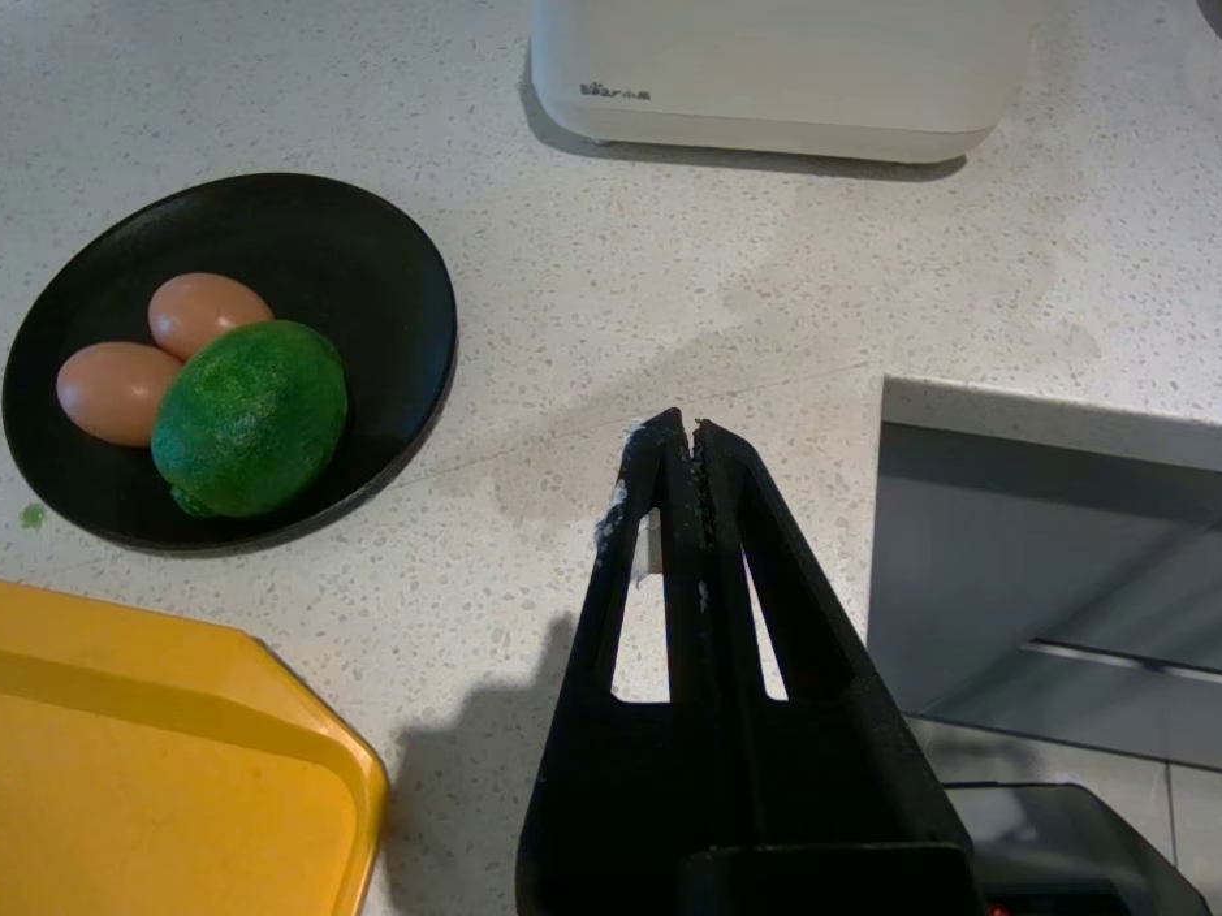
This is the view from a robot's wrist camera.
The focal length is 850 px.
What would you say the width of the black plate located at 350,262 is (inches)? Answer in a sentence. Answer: The black plate located at 350,262 is approximately 8.2 inches in width.
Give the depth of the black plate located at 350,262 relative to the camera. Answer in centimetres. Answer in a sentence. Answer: The camera sees the black plate located at 350,262 at a depth of 42.1 centimetres.
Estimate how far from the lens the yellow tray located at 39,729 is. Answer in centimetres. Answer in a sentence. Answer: Relative to the camera, the yellow tray located at 39,729 sits at a depth of 33.0 centimetres.
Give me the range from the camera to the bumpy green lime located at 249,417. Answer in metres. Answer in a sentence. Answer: The bumpy green lime located at 249,417 sits 0.318 metres from the camera.
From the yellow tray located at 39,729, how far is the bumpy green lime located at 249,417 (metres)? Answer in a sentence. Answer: Measured in 3D, the distance from the yellow tray located at 39,729 to the bumpy green lime located at 249,417 is 0.151 metres.
